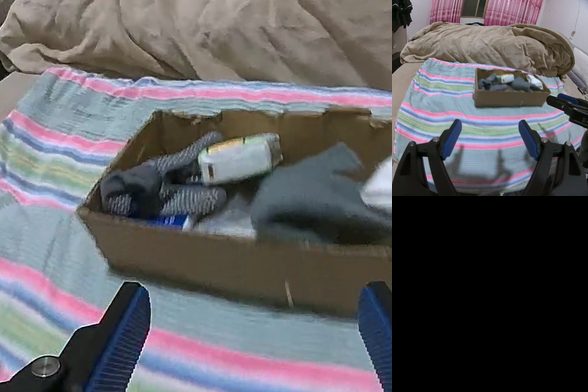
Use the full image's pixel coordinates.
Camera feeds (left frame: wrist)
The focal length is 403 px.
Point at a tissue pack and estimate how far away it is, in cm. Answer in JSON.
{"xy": [240, 157], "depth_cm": 25.3}
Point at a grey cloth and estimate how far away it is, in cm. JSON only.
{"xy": [312, 199], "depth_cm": 19.2}
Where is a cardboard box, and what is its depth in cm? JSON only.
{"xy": [293, 269], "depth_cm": 20.8}
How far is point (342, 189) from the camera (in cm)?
21.4
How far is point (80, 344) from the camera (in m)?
0.085
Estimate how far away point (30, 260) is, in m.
0.287
